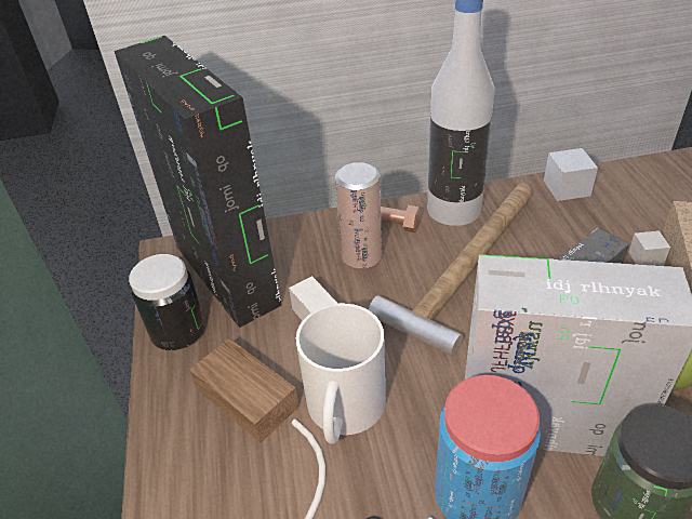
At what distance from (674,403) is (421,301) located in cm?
28.2

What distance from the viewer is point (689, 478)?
476 mm

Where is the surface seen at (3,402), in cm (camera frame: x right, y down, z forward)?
(-37.7, 15.8, 70.0)

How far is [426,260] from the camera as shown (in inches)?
32.46

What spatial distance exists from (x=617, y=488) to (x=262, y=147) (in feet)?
2.465

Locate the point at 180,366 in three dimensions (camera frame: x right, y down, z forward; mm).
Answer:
(-188, 121, 720)

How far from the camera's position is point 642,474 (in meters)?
0.489

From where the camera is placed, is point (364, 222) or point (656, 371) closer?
point (656, 371)

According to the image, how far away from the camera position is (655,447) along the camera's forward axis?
49.6 cm

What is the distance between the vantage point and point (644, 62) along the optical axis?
3.599ft

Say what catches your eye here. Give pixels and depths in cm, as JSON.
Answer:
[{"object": "cube", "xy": [570, 174], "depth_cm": 86.7}, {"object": "bottle", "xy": [460, 123], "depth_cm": 76.3}, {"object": "box", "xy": [203, 173], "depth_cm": 60.7}, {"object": "jar", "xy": [486, 449], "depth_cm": 47.2}]

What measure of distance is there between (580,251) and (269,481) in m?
0.447

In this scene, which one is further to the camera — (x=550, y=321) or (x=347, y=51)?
(x=347, y=51)

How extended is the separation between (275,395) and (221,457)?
0.081m

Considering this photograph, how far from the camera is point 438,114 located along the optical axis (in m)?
0.772

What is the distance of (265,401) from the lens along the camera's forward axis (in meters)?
0.635

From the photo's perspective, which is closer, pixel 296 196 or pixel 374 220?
pixel 374 220

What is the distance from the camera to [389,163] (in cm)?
113.4
